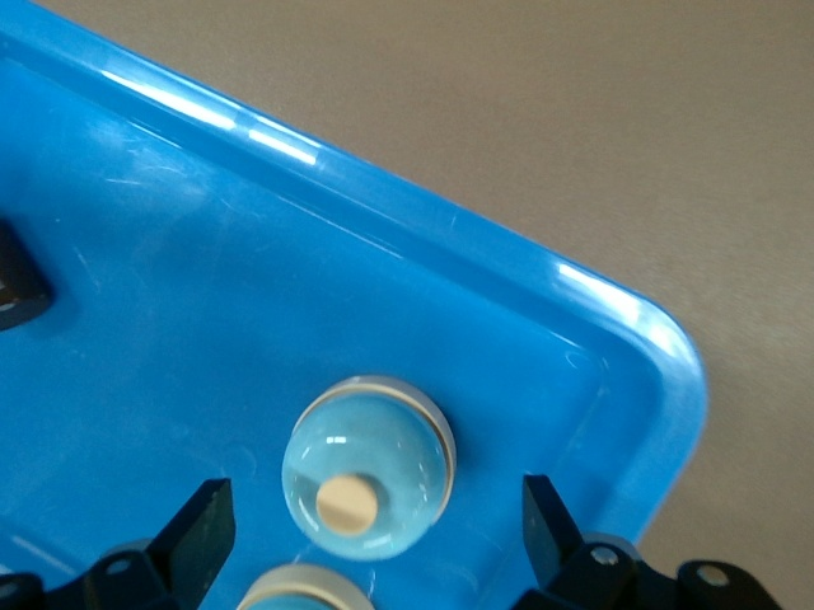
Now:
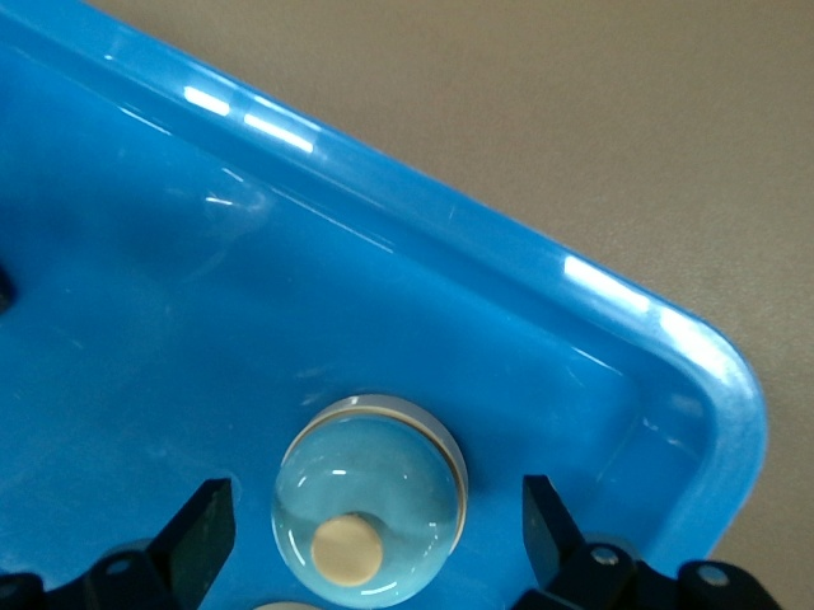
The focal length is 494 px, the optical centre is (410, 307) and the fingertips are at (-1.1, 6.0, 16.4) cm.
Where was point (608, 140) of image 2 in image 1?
[570, 145]
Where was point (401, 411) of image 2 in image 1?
[396, 389]
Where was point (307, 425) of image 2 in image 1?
[313, 402]
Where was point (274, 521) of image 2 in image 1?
[284, 487]
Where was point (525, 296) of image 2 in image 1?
[502, 285]
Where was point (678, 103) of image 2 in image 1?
[630, 111]
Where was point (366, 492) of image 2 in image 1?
[364, 457]
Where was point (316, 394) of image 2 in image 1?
[320, 375]
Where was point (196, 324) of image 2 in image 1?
[211, 317]
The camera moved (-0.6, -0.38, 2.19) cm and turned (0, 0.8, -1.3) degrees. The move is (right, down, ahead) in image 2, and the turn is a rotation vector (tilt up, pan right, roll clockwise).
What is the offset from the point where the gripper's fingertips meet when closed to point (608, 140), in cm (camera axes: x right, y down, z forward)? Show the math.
In image 1: (570, 145)
Lens distortion: small
Corrected for the turn = (570, 145) rotated by (0, -0.8, 1.3) degrees = (566, 149)
Parallax in x = 566 - 608 = -42 px
Pixels from centre = 566 - 410 = 156 px
Depth = (focal length * move right - pixels from centre * move ahead) / parallax = (494 * (-0.6) - 156 * 2.19) / (-42) = (-296.4 - 341.64) / (-42) = -638.04 / (-42) = 15.2 cm
Right of the camera = (x - centre x) * depth / focal length = (608 - 410) * 15.2 / 494 = 6.1 cm
Down from the camera = (y - centre y) * depth / focal length = (140 - 307) * 15.2 / 494 = -5.1 cm
Offset = (right, down, depth) - fingertips = (6.1, -5.1, 15.2) - (-1.1, 6.0, 16.4) = (7.2, -11.1, -1.2) cm
Would closing now pinch that exact spot? no
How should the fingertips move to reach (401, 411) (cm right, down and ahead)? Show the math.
In image 1: (396, 389)
Lens distortion: small
Corrected for the turn = (396, 389) rotated by (0, -0.8, 1.3) degrees = (387, 389)
Parallax in y = 389 - 411 = -22 px
Pixels from centre = 389 - 307 = 82 px
Depth = (focal length * move down - pixels from centre * move ahead) / parallax = (494 * (-0.38) - 82 * 2.19) / (-22) = (-187.72 - 179.58) / (-22) = -367.3 / (-22) = 16.7 cm
Right of the camera = (x - centre x) * depth / focal length = (401 - 410) * 16.7 / 494 = -0.3 cm
Down from the camera = (y - centre y) * depth / focal length = (411 - 307) * 16.7 / 494 = 3.5 cm
Offset = (right, down, depth) - fingertips = (-0.3, 3.5, 16.7) - (-1.1, 6.0, 16.4) = (0.8, -2.5, 0.3) cm
Would closing now pinch that exact spot? no
